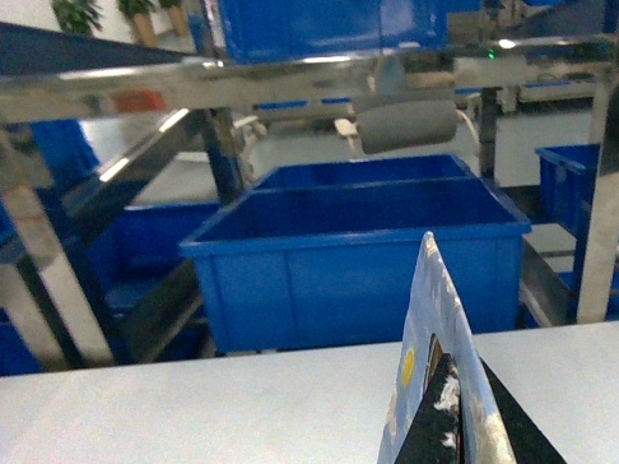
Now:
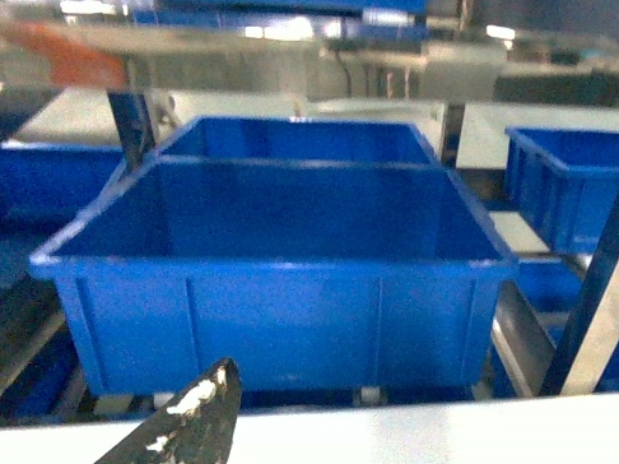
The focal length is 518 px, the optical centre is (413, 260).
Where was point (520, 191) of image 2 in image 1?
[554, 200]
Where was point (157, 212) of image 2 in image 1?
[254, 230]
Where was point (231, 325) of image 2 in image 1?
[316, 287]
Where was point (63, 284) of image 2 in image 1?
[200, 261]
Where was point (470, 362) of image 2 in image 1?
[503, 310]
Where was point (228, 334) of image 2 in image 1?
[314, 294]
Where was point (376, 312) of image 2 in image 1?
hidden
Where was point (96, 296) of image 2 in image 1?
[222, 269]
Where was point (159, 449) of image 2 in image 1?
on the gripper
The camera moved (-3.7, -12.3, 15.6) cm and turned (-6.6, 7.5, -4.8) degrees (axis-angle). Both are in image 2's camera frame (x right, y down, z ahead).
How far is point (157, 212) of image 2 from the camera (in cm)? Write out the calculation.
In image 1: (254, 230)
Lens distortion: small
Without the rotation = (254, 230) rotated by (6.6, -7.5, 4.8) degrees = (179, 149)
Parallax in y = 149 − 212 = -63 px
Pixels from centre = 149 − 260 = -111 px
Depth = (focal length × move down − pixels from centre × move ahead) ÷ parallax = (518 × (-12.3) − (-111) × 15.6) ÷ (-63) = (-6371.4 − (-1731.6)) ÷ (-63) = -4639.8 ÷ (-63) = 73.6 cm
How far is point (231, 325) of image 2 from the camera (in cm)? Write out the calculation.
In image 1: (316, 287)
Lens distortion: small
Without the rotation = (316, 287) rotated by (6.6, -7.5, 4.8) degrees = (244, 216)
Parallax in y = 216 − 325 = -109 px
Pixels from centre = 216 − 260 = -44 px
Depth = (focal length × move down − pixels from centre × move ahead) ÷ parallax = (518 × (-12.3) − (-44) × 15.6) ÷ (-109) = (-6371.4 − (-686.4)) ÷ (-109) = -5685 ÷ (-109) = 52.2 cm
